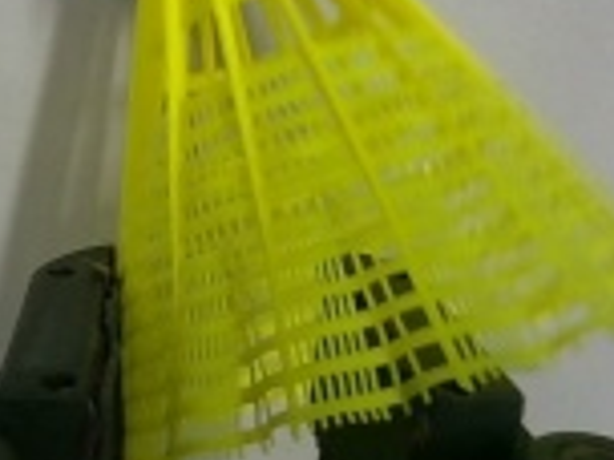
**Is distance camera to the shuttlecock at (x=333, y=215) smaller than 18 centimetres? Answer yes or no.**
yes

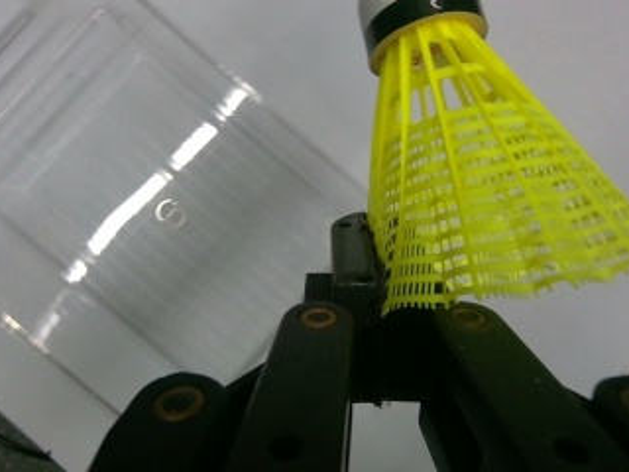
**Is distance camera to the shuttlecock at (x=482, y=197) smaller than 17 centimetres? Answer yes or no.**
yes

